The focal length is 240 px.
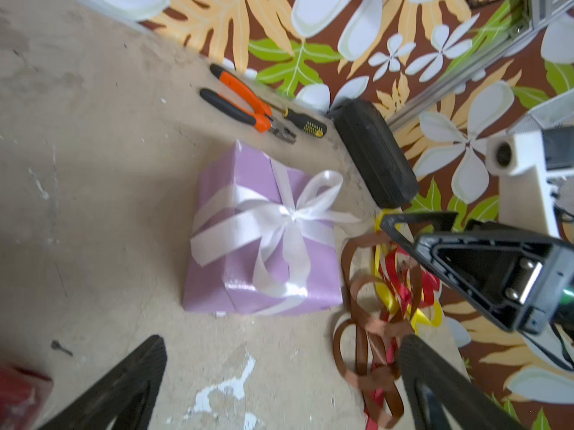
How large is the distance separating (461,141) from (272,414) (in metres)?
0.69

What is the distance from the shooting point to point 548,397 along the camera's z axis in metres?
0.49

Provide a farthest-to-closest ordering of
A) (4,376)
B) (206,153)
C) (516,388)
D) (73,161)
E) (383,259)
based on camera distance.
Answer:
(516,388), (383,259), (206,153), (73,161), (4,376)

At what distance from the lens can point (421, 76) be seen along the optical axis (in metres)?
0.59

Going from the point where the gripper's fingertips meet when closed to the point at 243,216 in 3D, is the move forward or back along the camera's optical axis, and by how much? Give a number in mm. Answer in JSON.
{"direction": "forward", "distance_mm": 89}

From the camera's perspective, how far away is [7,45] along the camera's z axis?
0.20 metres

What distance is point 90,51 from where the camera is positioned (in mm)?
247

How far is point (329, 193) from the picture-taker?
24.1 centimetres

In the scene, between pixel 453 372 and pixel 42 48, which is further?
pixel 42 48

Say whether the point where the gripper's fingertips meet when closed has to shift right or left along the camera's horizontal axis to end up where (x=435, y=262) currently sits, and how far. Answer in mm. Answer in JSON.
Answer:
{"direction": "right", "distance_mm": 109}

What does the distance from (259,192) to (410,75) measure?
56.7cm

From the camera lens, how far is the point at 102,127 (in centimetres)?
22.7

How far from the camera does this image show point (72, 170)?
0.20 metres

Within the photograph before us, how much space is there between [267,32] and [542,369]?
80.7 cm

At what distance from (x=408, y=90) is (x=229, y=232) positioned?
65.4 centimetres

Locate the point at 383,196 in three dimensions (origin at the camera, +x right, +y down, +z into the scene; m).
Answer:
(0.212, -0.038, 0.532)

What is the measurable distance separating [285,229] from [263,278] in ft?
0.16

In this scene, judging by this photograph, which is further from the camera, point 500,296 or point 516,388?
point 516,388

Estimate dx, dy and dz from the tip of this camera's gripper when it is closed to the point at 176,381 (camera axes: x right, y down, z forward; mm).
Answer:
(-87, 74, 96)

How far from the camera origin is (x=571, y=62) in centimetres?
47.6

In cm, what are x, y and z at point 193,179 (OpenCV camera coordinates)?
(-10.5, -3.7, 26.9)

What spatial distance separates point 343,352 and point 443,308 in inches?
18.00

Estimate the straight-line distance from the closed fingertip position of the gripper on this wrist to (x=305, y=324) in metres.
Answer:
0.21

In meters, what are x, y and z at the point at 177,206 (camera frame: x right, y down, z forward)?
(-0.112, -0.008, 0.245)

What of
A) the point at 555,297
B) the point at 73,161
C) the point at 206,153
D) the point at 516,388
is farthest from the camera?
the point at 516,388

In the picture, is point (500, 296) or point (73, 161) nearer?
point (500, 296)

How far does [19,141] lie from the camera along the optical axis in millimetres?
183
